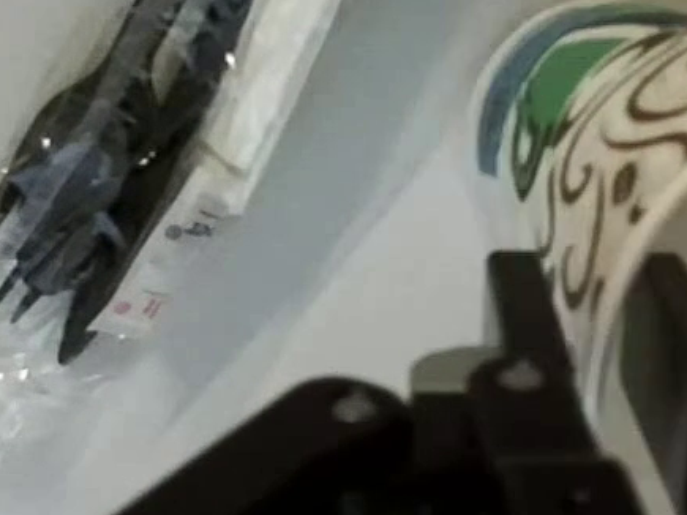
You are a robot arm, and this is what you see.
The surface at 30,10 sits 246mm from the camera.
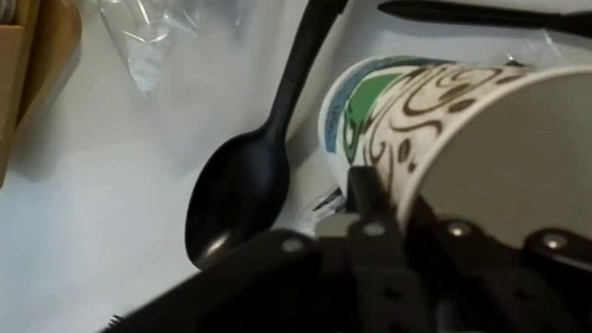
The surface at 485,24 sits 323mm from the camera.
